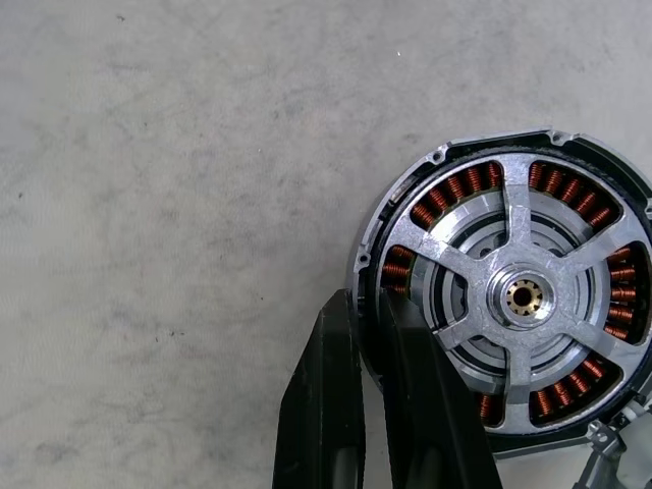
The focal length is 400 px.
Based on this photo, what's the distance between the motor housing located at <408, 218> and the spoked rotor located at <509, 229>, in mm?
roughly 24 millimetres
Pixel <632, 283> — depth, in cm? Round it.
roughly 10 centimetres
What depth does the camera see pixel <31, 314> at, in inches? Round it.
roughly 4 inches
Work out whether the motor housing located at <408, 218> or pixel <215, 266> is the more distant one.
pixel <215, 266>
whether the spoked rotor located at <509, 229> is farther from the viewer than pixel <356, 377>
yes
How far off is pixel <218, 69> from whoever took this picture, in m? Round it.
roughly 0.12 metres
